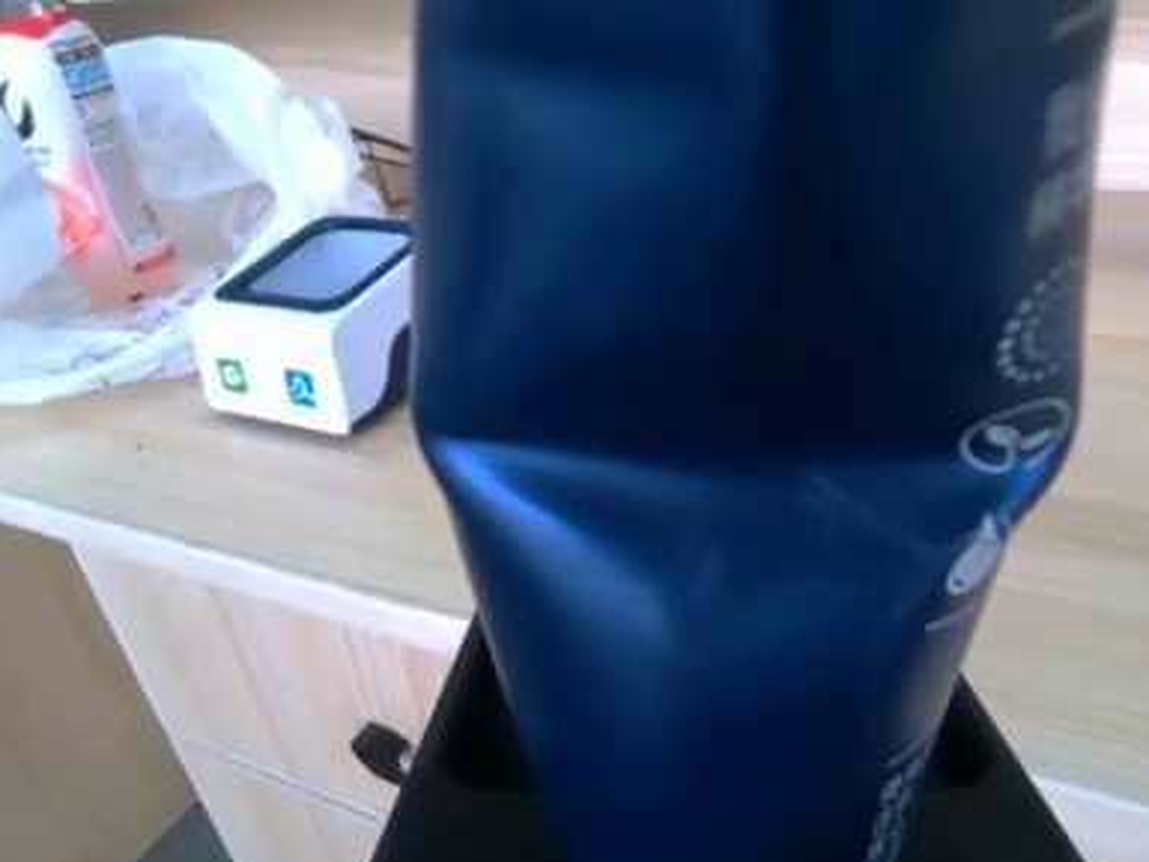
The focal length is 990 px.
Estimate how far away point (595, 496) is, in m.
0.052
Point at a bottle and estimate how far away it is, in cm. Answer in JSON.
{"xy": [55, 90], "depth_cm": 59.4}
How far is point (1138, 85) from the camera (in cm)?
56.3
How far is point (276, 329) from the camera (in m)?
0.449
